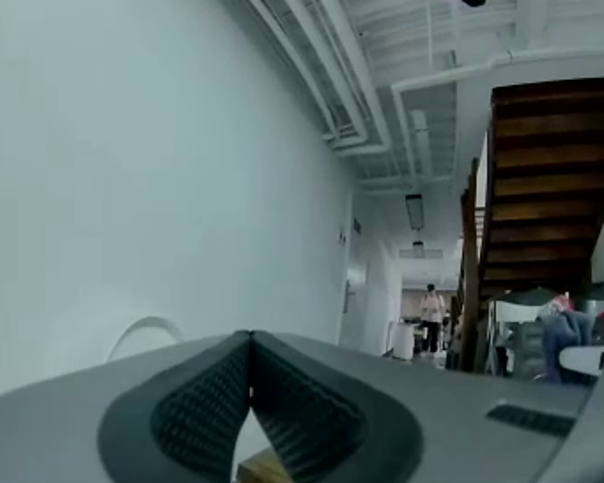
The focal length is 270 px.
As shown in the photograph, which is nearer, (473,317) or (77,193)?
(77,193)

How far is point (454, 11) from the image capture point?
110.7cm

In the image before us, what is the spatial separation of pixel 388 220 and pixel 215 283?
12.311 ft

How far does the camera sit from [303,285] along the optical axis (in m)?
1.751

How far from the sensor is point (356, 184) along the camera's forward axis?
2.945 meters

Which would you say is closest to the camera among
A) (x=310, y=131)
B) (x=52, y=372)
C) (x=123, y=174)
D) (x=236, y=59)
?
(x=52, y=372)

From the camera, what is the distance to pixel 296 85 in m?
1.684

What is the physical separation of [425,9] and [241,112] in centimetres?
135.7

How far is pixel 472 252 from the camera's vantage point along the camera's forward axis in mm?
2976

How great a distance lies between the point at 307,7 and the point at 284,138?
0.757 m

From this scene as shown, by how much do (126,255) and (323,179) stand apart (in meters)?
1.638

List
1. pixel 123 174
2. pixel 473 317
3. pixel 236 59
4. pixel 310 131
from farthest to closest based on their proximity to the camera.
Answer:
1. pixel 473 317
2. pixel 310 131
3. pixel 236 59
4. pixel 123 174

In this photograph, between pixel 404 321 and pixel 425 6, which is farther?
pixel 404 321

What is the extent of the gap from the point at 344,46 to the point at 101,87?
1300 mm

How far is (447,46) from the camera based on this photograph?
4.898ft

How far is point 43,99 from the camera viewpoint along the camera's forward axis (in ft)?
1.314

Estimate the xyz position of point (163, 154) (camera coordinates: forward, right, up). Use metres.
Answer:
(0.763, -0.447, 0.280)

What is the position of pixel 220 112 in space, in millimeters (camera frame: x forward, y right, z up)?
(1007, -333, 548)

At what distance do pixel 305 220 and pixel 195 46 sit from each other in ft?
3.970

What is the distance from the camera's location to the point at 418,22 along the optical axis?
1.356 metres

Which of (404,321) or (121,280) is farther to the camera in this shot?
(404,321)

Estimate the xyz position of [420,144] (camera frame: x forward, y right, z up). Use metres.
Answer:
(2.255, 1.080, 0.830)

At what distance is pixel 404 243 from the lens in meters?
5.076
